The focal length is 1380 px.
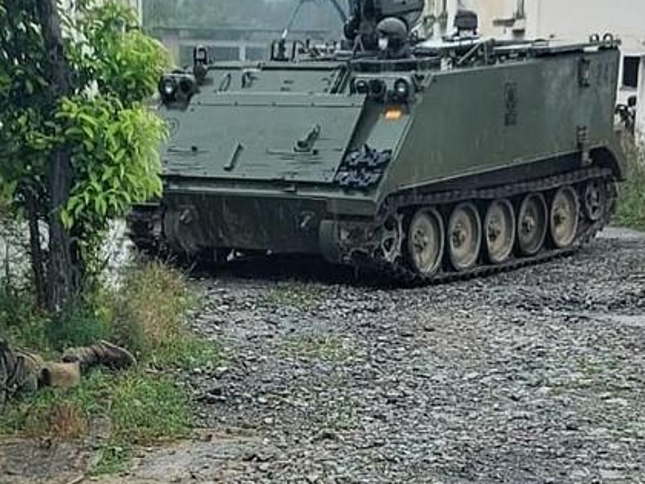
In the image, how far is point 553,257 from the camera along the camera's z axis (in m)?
13.3

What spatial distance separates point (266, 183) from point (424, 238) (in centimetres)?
144

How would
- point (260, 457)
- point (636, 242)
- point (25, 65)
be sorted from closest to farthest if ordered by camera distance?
point (260, 457), point (25, 65), point (636, 242)

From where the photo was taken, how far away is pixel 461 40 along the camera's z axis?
557 inches

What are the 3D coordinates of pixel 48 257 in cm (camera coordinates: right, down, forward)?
(-163, 9, 841)

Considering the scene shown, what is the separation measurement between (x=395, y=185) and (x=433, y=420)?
14.0 feet

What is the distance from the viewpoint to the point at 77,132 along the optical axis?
305 inches

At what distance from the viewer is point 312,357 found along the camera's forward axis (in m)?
8.60

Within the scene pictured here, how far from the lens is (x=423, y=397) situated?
7.58 metres

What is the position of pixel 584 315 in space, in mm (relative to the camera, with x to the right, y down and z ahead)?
(1933, 545, 10139)

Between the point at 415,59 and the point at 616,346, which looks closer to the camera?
the point at 616,346

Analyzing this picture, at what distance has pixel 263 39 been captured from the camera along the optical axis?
57761 mm

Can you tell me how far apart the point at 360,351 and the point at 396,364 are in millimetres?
454

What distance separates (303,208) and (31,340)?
3.54 m

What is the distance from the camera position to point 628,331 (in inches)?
373

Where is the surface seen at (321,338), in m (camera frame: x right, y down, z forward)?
(0.00, 0.64, 9.21)

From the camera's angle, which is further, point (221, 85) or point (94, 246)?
point (221, 85)

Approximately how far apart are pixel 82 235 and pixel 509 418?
288cm

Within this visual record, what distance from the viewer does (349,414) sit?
7.21m

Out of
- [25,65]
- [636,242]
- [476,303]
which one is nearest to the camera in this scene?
[25,65]

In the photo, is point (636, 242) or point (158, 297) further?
point (636, 242)

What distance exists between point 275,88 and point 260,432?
5930 millimetres

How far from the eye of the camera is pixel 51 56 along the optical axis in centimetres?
791
